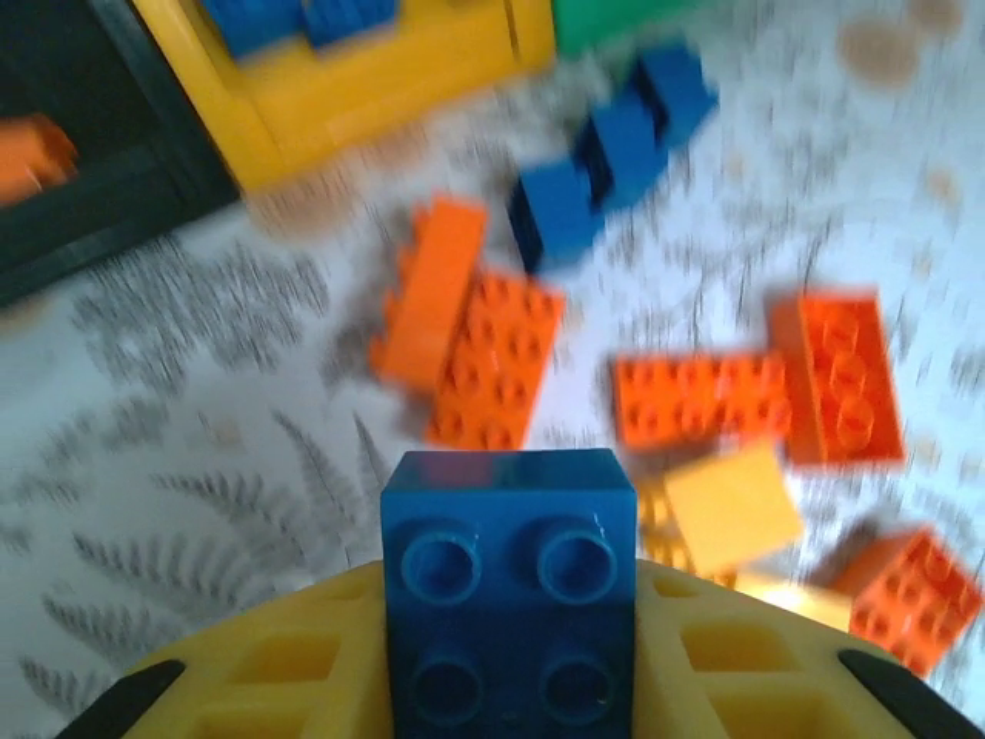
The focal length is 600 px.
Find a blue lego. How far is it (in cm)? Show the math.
Position in the image: (511, 545)
Edge pixels: (387, 594), (634, 594)
Span in the image = 634 − 387 = 247 px
Real span ≈ 3.1 cm
Distance from the camera = focal length × real span ÷ span in the image = 600 × 3.1 ÷ 247 = 7.5 cm
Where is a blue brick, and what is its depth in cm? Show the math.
Position in the image: (248, 37)
Edge pixels: (217, 29), (302, 29)
Span in the image = 302 − 217 = 85 px
Real span ≈ 2.9 cm
Distance from the camera = focal length × real span ÷ span in the image = 600 × 2.9 ÷ 85 = 20.5 cm
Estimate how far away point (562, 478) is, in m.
0.079
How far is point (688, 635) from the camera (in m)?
0.070
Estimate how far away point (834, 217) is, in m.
0.248
